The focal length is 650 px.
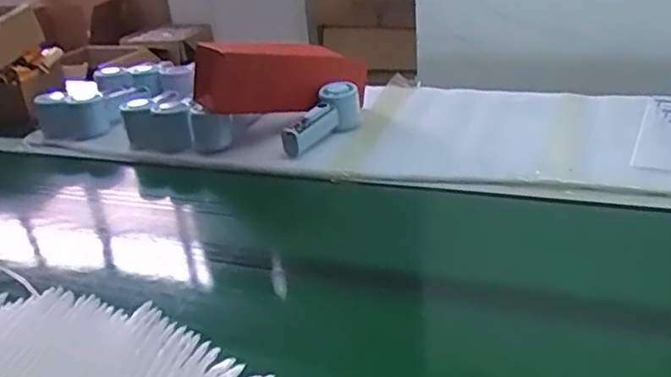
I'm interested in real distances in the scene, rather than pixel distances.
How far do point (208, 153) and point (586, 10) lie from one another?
825mm

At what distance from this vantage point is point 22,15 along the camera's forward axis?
119.2cm

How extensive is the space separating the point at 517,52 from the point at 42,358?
3.907 feet

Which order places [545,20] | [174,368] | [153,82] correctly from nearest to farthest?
[174,368], [153,82], [545,20]

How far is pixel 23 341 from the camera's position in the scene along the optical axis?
0.395 metres

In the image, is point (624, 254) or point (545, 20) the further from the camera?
point (545, 20)

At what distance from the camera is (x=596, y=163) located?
0.780m

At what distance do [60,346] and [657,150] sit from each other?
699 mm

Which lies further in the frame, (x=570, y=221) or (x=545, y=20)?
(x=545, y=20)

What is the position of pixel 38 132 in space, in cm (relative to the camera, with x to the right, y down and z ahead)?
(-47.7, -9.0, 105.5)

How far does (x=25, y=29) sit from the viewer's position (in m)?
1.213

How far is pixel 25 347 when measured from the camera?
38.9 centimetres

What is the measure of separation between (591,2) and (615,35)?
8.3cm

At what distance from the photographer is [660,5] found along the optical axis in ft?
4.008

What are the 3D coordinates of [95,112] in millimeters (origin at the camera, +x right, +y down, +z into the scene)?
(-379, -121, 1034)

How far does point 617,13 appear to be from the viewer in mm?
1265

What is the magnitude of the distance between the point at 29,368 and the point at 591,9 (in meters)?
1.226

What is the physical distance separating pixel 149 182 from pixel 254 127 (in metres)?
0.175

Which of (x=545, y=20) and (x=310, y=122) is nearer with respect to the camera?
(x=310, y=122)

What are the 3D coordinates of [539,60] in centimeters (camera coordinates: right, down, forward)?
(42.8, -26.9, 135.4)

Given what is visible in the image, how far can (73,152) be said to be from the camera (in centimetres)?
103.7

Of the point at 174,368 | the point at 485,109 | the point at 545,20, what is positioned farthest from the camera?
the point at 545,20

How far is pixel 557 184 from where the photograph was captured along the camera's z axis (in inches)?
29.84
